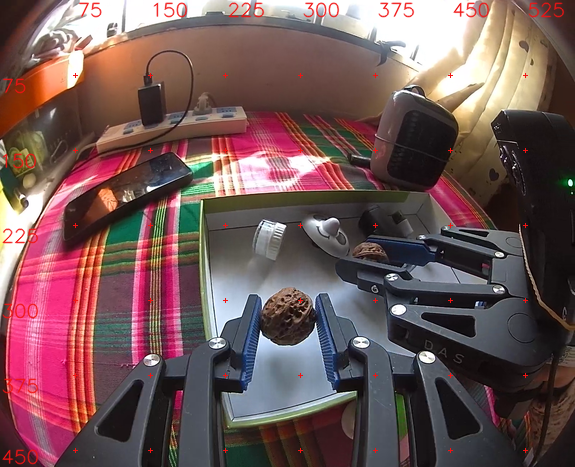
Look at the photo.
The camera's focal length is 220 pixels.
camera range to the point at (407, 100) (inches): 7.5
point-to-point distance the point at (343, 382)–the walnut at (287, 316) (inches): 1.8
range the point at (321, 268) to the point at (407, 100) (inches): 8.6
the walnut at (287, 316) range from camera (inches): 4.1
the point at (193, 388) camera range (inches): 2.1
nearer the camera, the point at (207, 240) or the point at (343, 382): point at (343, 382)
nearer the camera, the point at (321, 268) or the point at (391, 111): point at (321, 268)
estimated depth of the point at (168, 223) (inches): 6.9
